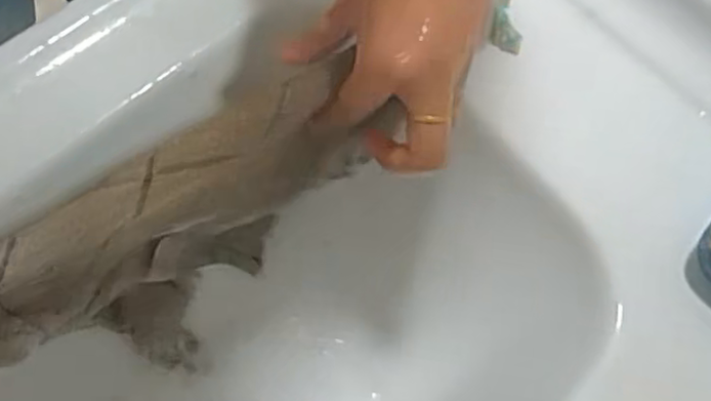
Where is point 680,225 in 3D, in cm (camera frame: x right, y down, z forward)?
(17.9, 1.2, 42.3)

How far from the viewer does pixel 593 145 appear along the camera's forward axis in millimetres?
447

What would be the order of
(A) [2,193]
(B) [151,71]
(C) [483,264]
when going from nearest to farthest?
(A) [2,193] < (B) [151,71] < (C) [483,264]

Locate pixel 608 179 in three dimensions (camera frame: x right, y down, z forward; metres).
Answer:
(0.147, -0.014, 0.439)

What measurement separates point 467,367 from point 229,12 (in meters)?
0.265

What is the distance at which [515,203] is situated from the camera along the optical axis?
446 millimetres

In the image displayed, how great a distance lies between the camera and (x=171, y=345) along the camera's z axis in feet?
1.521

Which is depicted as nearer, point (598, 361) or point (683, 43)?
point (598, 361)

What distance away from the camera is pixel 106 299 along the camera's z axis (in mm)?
391

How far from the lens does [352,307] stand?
0.487 metres

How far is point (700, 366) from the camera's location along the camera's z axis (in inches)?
15.75

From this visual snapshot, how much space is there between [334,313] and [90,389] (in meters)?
0.172

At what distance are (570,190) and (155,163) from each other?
0.829 feet

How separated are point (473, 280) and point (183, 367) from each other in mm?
198

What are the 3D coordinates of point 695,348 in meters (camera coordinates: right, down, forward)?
(0.175, 0.076, 0.403)

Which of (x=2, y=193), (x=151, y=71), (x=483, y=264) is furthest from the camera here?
(x=483, y=264)

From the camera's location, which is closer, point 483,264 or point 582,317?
point 582,317

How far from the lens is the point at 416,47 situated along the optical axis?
1.029 ft

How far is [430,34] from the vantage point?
0.314 metres

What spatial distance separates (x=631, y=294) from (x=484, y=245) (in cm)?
8.6

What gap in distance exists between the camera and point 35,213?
0.385 m

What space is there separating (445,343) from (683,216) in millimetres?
156

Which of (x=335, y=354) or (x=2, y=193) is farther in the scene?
(x=335, y=354)
